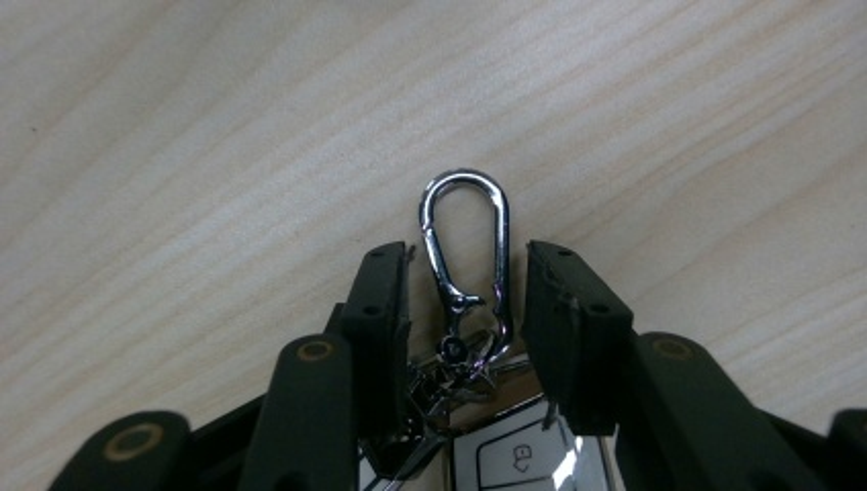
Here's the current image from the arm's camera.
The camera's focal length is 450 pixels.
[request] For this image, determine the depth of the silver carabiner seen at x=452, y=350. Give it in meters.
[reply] 0.092
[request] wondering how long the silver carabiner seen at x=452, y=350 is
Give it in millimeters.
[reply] 47
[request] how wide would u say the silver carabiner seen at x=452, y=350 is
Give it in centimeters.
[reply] 1.6
